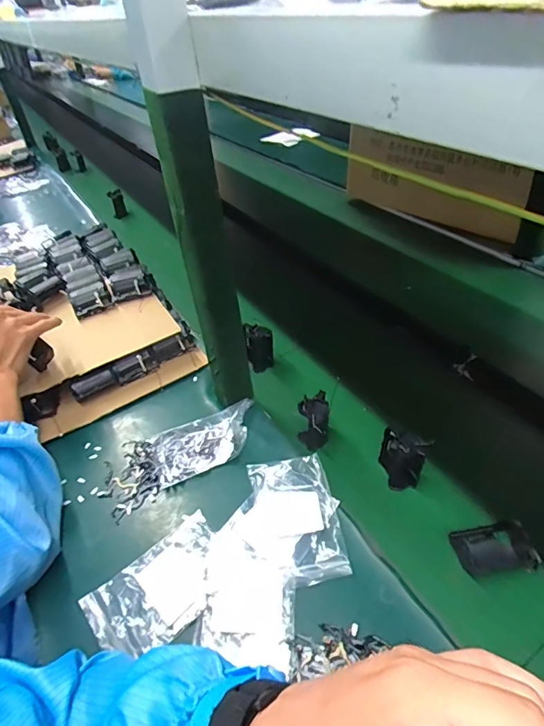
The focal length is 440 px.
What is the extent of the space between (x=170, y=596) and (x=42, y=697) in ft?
0.574

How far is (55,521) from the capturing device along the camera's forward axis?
1.766 feet

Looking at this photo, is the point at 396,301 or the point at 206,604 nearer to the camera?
the point at 206,604

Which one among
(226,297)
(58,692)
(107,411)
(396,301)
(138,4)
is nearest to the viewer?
(58,692)

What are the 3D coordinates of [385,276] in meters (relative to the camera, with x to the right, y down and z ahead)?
(0.239, -0.182, 0.932)

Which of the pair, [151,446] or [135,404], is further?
[135,404]

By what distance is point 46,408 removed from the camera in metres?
0.687

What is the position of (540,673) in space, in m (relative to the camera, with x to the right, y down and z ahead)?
(0.240, 0.278, 0.397)

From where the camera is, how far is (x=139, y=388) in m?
0.712

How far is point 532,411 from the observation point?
71.7 cm

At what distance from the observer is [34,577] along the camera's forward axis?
0.486m

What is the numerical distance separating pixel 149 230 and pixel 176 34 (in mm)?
985

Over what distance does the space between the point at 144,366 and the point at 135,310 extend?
0.418 feet

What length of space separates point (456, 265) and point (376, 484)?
2.234ft

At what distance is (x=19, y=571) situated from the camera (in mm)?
457

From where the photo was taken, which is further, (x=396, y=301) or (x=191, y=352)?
(x=396, y=301)

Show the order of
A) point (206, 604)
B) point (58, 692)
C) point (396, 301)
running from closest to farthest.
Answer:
point (58, 692), point (206, 604), point (396, 301)

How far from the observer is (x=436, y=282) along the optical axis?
0.885 m

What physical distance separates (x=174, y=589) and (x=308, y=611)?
142 millimetres

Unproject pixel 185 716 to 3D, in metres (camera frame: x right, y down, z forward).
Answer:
(-0.045, 0.186, 0.234)

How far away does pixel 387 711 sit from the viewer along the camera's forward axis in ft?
0.586

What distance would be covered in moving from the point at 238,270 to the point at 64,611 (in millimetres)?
606

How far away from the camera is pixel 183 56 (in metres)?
0.374
